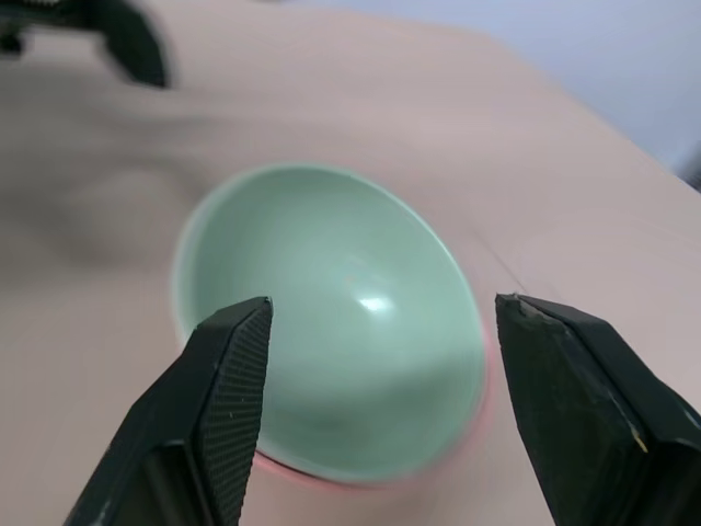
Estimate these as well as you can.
What's the camera depth reading for point [509, 305]? 0.095 m
Point [567, 501] and point [195, 231]: distance? 0.160 m
From where the camera stands, is point [195, 231] or point [251, 408] closer? point [251, 408]
Point [456, 223] vs point [567, 501]: how much deeper into the scene is the first? 0.289 m
Tell me if point [365, 273] is beyond 0.5 m from the camera. no
In this picture, how far from the camera is point [615, 510]? 0.060 m
Let me check the distance from point [365, 273] to point [456, 223]. 0.144 m
